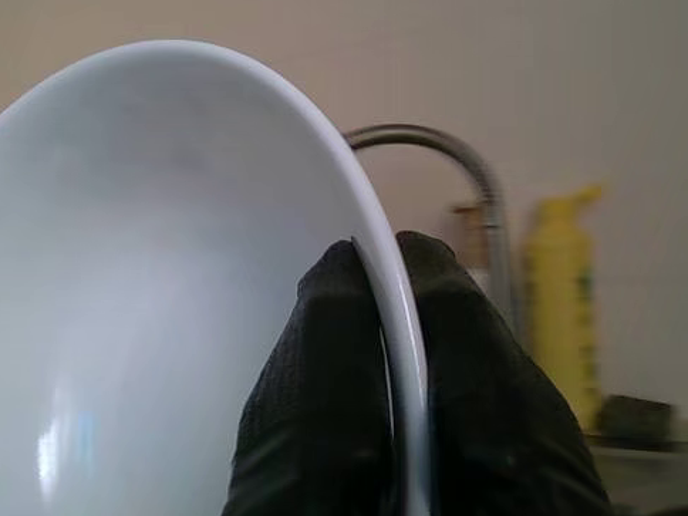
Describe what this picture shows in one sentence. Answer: A black gripper pinches the rim of a shiny white dish, with a curved metal faucet and a yellow bottle blurred against a pale wall behind it.
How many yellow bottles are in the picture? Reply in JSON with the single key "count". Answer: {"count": 1}
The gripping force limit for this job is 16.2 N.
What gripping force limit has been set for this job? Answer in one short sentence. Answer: The gripping force limit is 16.2 N.
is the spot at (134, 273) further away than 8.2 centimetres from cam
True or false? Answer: true
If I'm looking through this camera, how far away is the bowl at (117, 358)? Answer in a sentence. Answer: The bowl at (117, 358) is at a depth of 14.7 centimetres.
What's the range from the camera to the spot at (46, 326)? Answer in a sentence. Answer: Relative to the camera, the spot at (46, 326) sits at a depth of 14.8 centimetres.
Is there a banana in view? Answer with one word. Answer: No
